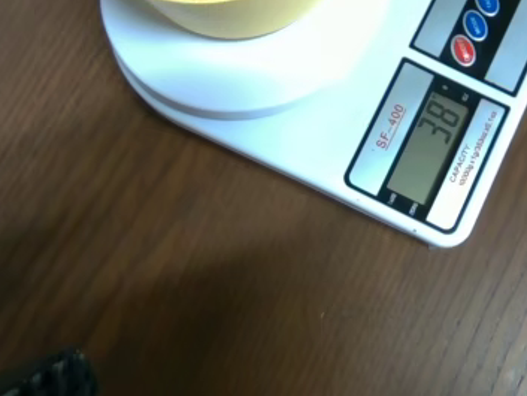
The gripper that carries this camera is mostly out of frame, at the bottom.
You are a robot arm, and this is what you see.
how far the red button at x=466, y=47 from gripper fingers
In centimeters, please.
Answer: Around 18.7 cm.
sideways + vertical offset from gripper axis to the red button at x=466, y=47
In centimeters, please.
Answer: Right 6.8 cm; up 3.9 cm.
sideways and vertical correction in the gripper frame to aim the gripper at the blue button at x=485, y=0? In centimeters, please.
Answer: Right 7.9 cm; up 5.9 cm.
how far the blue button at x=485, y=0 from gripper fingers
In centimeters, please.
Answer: Around 20.8 cm.
